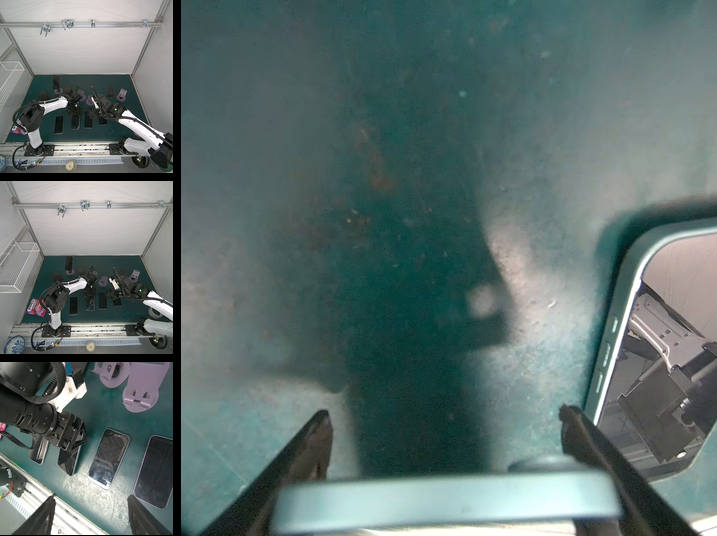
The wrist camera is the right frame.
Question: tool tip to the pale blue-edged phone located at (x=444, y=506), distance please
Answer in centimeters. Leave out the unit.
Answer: 3.8

